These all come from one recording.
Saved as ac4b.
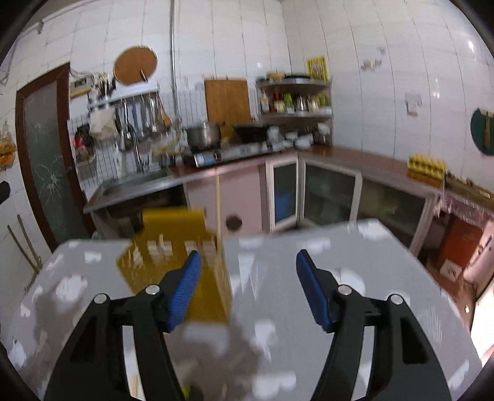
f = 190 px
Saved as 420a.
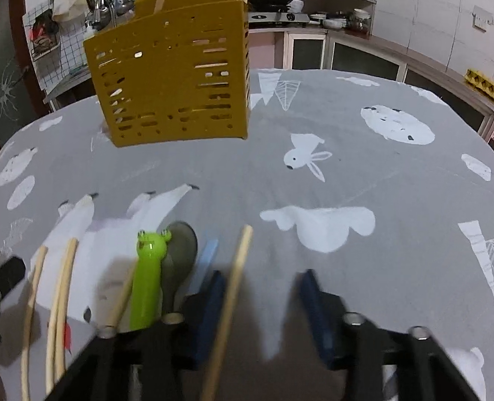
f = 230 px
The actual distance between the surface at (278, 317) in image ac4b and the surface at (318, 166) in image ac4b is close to 124.4 centimetres.
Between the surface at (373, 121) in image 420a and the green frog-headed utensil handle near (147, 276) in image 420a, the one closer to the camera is the green frog-headed utensil handle near (147, 276) in image 420a.
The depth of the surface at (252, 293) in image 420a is 11.8 centimetres.
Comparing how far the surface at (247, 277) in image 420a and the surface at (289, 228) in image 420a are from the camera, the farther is the surface at (289, 228) in image 420a.
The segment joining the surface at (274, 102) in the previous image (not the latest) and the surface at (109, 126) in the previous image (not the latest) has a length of 147.7 centimetres.
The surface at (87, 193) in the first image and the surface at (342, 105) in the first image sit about 241.5 centimetres from each other.
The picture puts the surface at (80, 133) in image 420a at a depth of 26.6 centimetres.
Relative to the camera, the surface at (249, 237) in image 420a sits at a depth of 14.2 centimetres.
